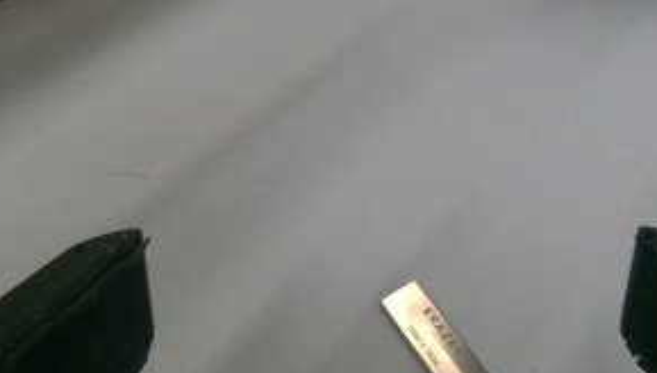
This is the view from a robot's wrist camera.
Query: Looking at this photo, what's the depth of the spot at pixel column 594, row 69?
Result: ~19.4cm
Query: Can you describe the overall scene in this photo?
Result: The camera looks at a plain grey surface with soft diagonal shadows across it. A small, flat metallic piece with dark lettering lies near the bottom edge, partly cut off by the frame. Two dark gripper fingers show at the lower left and right sides.
Query: How far away from the viewer does the spot at pixel column 28, row 369 sit?
Result: ~5.9cm
Query: Depth reading at the small silver USB stick at pixel column 437, row 346?
Result: ~12.7cm
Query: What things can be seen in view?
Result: Metallic lettered bar, grey surface, two dark gripper fingers
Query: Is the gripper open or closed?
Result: Open
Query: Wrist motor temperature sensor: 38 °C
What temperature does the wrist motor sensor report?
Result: The wrist motor sensor reports 38 °C.
